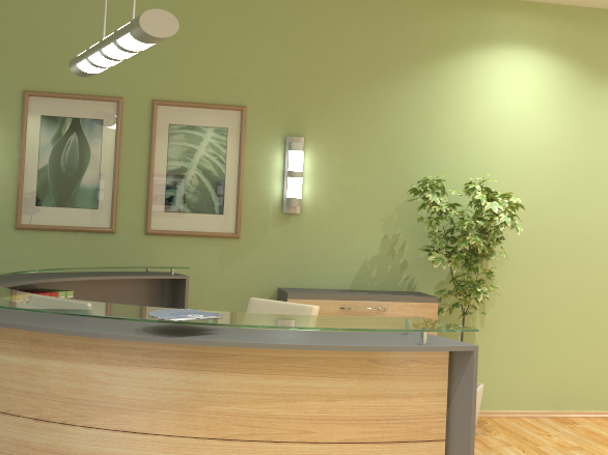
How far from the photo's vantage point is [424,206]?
6.78 m

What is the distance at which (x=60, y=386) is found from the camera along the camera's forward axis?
3.39 meters

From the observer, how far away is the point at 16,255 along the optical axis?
665 cm

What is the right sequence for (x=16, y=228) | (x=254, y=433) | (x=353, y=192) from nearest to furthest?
(x=254, y=433) < (x=16, y=228) < (x=353, y=192)

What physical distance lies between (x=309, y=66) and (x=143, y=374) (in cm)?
416

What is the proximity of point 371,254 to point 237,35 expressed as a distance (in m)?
1.96

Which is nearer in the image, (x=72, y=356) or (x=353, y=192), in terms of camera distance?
(x=72, y=356)

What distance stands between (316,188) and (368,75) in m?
0.97

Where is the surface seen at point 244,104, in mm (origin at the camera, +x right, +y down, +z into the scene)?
(-450, -933, 6923)

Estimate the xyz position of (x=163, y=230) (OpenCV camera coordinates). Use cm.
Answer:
(-103, 2, 682)

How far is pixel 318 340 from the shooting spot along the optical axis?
10.8 feet

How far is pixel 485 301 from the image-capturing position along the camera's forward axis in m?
7.30

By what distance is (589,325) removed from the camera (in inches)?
294

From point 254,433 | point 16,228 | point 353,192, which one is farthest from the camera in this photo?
point 353,192

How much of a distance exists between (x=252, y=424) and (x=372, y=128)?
13.8ft

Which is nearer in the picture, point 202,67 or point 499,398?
point 202,67

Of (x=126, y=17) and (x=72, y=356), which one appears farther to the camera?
(x=126, y=17)

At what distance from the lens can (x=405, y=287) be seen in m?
7.18

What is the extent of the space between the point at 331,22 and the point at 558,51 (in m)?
1.90

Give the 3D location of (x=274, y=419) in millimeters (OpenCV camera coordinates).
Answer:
(-101, 664, 3238)

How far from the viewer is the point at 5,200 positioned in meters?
6.63

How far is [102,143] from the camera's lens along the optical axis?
22.1 feet

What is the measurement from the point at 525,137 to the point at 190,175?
106 inches
